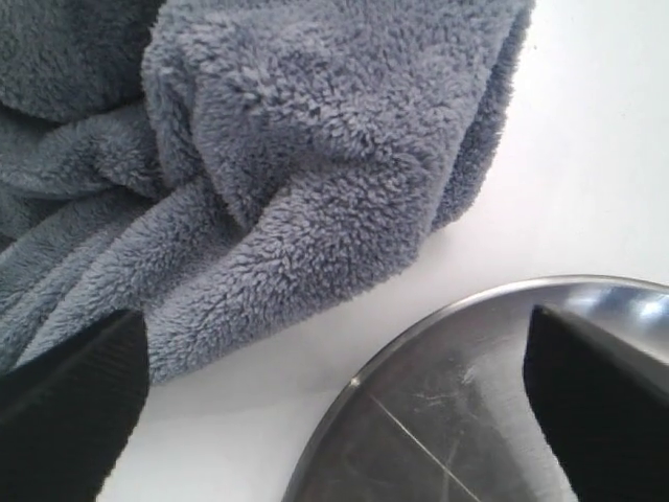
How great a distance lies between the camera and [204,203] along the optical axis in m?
0.17

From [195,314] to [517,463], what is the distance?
0.476 feet

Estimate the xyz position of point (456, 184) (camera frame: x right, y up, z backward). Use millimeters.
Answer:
(48, 17, -198)

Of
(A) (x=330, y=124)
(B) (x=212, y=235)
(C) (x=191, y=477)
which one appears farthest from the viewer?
(C) (x=191, y=477)

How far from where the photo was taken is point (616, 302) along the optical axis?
0.21m

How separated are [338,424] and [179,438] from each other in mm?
67

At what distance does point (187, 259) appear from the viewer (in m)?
0.18

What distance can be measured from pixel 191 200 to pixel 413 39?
8.6 cm

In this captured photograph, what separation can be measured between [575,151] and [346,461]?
17.0 centimetres

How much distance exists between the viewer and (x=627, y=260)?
0.23 meters

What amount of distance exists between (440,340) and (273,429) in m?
0.08

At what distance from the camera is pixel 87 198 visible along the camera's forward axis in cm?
19.8

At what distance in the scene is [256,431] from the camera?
0.22m

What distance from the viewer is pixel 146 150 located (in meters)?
0.18

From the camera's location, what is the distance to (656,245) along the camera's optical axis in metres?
0.23

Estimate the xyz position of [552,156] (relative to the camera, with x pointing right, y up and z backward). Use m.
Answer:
(0.101, 0.033, -0.238)

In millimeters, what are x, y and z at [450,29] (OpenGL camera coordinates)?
(33, 56, -146)

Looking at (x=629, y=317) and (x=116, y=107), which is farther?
(x=629, y=317)

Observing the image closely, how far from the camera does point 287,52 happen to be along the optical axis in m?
0.14

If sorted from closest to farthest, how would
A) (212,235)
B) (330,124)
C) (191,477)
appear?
(330,124), (212,235), (191,477)

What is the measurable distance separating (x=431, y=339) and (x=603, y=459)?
0.423ft

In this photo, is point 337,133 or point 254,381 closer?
point 337,133

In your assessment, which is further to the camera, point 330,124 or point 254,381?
point 254,381
